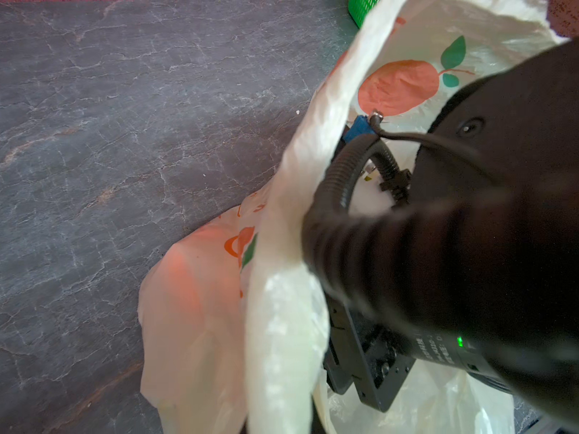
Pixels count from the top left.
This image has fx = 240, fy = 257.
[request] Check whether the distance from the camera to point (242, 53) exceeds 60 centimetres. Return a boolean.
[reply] False
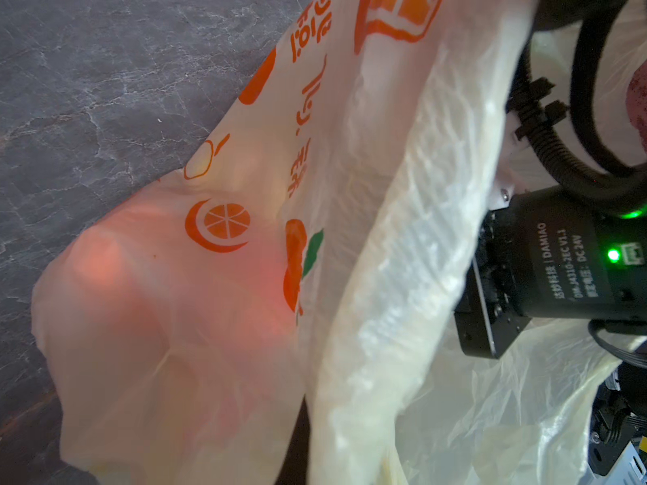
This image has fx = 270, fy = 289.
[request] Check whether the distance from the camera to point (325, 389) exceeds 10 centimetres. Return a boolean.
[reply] False
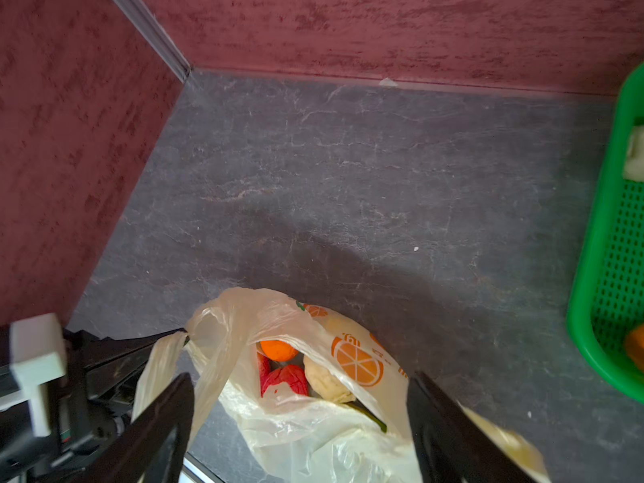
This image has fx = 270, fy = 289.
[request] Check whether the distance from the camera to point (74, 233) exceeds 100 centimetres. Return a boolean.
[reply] False
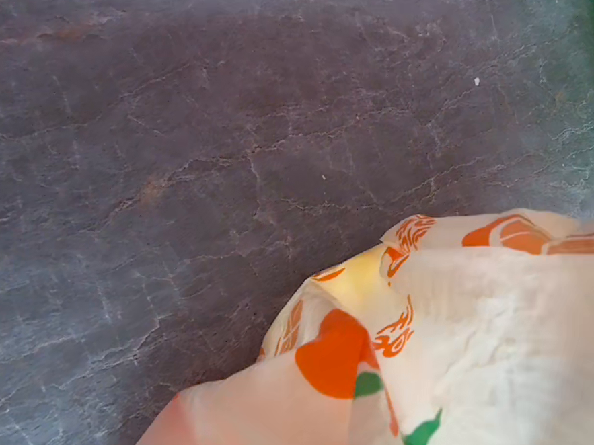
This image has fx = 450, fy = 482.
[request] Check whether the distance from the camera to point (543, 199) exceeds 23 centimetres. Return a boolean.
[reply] True
